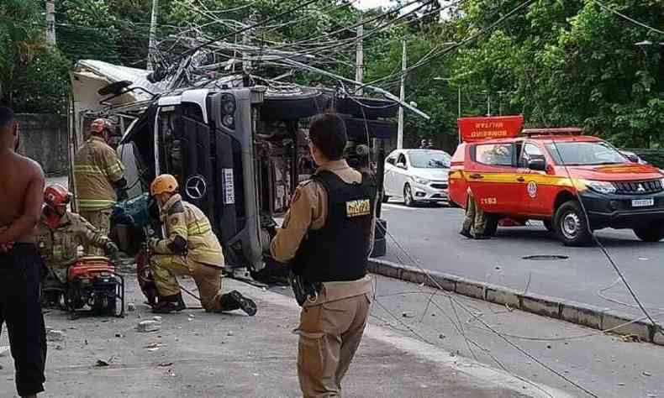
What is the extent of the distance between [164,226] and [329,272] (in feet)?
14.5

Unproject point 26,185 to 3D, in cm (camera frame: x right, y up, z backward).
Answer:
(-165, 7, -486)

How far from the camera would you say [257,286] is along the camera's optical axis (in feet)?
35.8

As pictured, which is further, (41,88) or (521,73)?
(41,88)

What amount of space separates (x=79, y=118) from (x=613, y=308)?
840 cm

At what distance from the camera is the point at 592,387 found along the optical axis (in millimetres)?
6414

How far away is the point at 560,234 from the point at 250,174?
6.09 metres

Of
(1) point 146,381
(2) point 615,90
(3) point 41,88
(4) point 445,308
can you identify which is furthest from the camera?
(3) point 41,88

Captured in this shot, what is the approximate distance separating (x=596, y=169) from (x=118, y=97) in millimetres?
7545

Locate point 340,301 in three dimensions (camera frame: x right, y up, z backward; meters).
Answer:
(0.04, -0.50, -4.37)

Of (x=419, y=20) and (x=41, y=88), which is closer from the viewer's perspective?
(x=419, y=20)

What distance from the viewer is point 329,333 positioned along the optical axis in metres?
4.36

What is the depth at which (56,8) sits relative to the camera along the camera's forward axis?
3509 cm

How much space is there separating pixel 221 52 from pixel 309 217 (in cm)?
1253

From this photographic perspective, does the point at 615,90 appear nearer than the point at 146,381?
No

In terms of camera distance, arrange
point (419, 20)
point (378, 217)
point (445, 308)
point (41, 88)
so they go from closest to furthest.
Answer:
point (445, 308)
point (378, 217)
point (419, 20)
point (41, 88)

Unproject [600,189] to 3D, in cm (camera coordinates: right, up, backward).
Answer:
(410, 15, -1372)

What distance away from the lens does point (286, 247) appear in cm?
432

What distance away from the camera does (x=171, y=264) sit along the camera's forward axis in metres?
8.38

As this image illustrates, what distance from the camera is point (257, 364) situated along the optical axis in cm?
646

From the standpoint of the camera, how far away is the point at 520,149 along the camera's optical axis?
15.2m

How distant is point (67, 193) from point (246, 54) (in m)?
7.91

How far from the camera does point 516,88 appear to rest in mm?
28922
